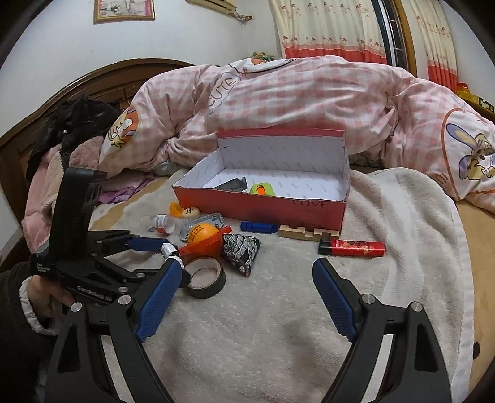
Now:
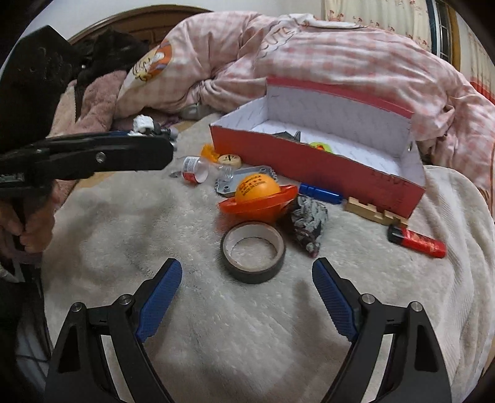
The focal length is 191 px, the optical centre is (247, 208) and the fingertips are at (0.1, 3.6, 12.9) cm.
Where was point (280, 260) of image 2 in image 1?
[218, 280]
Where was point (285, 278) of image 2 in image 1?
[226, 293]
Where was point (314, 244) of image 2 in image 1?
[244, 266]
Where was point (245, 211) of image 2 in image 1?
[195, 250]
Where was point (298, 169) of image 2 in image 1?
[240, 211]
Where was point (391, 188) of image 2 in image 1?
[313, 210]
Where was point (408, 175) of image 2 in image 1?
[343, 191]
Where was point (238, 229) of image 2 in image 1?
[191, 263]
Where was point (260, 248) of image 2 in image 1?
[208, 275]
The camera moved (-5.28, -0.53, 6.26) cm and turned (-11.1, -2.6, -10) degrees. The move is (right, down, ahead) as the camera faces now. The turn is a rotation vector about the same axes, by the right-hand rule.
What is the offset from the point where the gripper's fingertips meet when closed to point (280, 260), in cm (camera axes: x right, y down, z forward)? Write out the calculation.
In image 1: (218, 280)
Lens distortion: too large to triangulate
Depth by eye ≈ 12.8 cm
Right of the camera = (x - centre x) × depth / focal length = (280 - 247) × 12.8 / 191 = 2.2 cm
Down from the camera = (y - centre y) × depth / focal length = (260 - 208) × 12.8 / 191 = 3.5 cm
Offset = (right, down, depth) - fingertips = (2.2, 3.5, 12.8) - (0.1, 3.6, 12.9) = (2.1, -0.1, -0.1) cm
Is that point where the fingertips would close? maybe
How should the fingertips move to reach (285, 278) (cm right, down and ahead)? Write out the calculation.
In image 1: (226, 293)
Lens distortion: too large to triangulate
Depth by eye ≈ 13.2 cm
Right of the camera ≈ 2.8 cm
Down from the camera ≈ 5.2 cm
Offset = (right, down, depth) - fingertips = (2.8, 5.2, 13.2) - (0.1, 3.6, 12.9) = (2.7, 1.6, 0.3) cm
Is that point where the fingertips would close? maybe
